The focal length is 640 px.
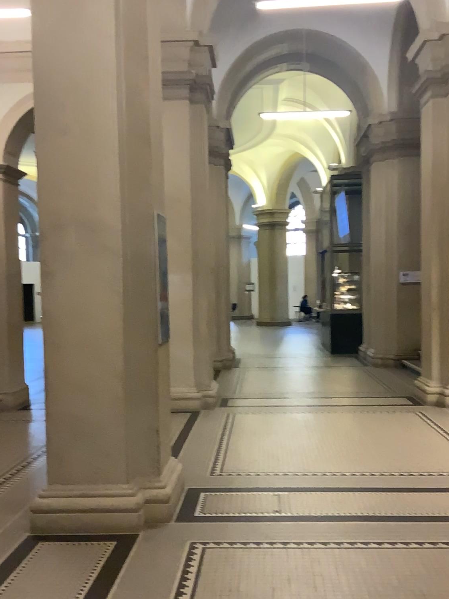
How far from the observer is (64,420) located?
417 cm

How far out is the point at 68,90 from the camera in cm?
414

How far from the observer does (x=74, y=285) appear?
163 inches

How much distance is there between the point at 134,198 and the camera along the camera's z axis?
4289mm

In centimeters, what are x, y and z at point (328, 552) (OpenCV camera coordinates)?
(61, 147, 365)

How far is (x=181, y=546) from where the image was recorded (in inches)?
149

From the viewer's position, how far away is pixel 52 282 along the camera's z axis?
417 cm

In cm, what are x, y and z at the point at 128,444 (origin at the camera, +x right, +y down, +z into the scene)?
(-64, 96, 421)

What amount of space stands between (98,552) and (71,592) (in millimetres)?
531

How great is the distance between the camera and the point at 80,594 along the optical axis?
125 inches

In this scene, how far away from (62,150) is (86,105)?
0.33m

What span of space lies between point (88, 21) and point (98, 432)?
2.65m

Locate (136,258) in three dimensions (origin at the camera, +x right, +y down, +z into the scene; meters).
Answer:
(-0.58, -0.27, 4.30)

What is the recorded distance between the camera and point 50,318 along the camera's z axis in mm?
4181

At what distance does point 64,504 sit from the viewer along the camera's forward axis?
407cm
